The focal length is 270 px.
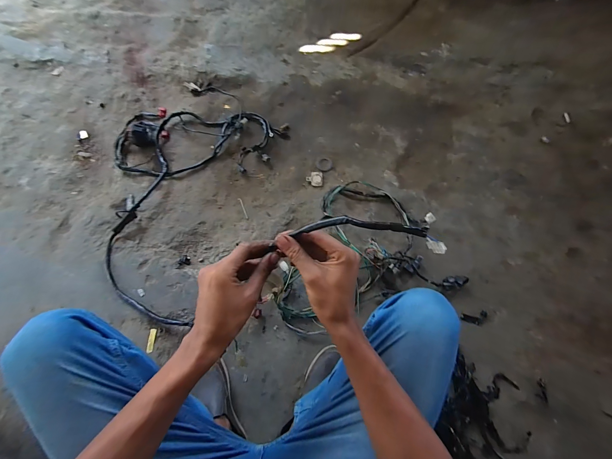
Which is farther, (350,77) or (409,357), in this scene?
(350,77)

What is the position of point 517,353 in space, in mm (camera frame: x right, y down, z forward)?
(580, 339, 750)

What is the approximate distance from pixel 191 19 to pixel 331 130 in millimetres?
763

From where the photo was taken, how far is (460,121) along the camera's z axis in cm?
102.5

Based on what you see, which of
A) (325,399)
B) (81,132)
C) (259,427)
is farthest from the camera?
(81,132)

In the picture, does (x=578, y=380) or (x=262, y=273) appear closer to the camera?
(x=262, y=273)

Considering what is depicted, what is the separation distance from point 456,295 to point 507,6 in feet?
4.222

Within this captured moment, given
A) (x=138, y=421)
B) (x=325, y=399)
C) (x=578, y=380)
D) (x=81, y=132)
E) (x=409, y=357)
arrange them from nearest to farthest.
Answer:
(x=138, y=421), (x=409, y=357), (x=325, y=399), (x=578, y=380), (x=81, y=132)

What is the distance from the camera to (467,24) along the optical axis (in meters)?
1.179

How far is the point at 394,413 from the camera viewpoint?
334 mm

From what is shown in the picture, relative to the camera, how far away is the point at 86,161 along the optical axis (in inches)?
36.52

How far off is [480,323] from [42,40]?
178.2 cm

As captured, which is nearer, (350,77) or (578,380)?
(578,380)

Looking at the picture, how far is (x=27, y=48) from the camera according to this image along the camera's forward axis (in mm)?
999

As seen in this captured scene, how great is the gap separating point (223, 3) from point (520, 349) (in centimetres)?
162.8

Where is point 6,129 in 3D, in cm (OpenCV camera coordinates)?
(-100.0, -33.5, 91.5)

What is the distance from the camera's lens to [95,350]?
1.283ft

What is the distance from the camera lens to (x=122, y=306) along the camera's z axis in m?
0.753

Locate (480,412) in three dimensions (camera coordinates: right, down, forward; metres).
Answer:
(0.440, 0.460, 0.688)

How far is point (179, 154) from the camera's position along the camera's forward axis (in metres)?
0.932

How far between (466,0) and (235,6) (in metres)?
0.992

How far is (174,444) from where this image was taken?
1.365ft

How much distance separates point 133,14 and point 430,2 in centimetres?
120.8
